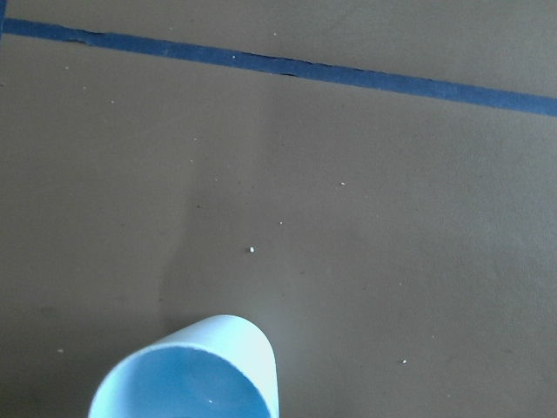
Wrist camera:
| lens-to-point at (18, 338) distance | 25.1 centimeters |
| camera-to-point at (97, 18) distance | 24.7 centimeters |
| depth to the point at (184, 394) | 22.7 centimeters |
| 3D dist the point at (7, 340) to the point at (170, 329) | 10.6 centimeters |
| depth reading for the point at (202, 385) | 23.7 centimeters |
